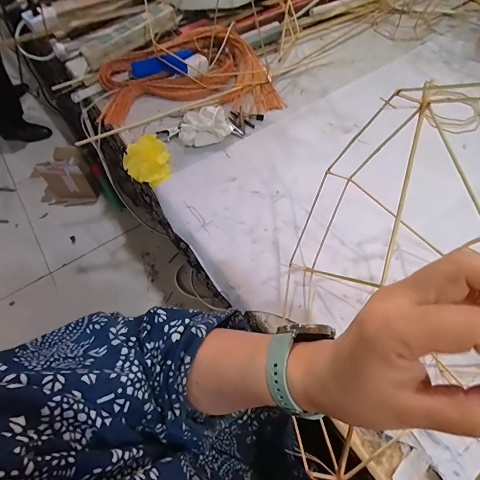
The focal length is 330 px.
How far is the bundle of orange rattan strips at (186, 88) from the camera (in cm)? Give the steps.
Edge pixels: (98, 118), (282, 100)
True size ≈ 40.0 cm
Size in pixels = sqrt((282 - 98)^2 + (118 - 100)^2) = 185 px
Depth = focal length * true size / size in pixels = 330 * 40.0 / 185 = 71.4 cm
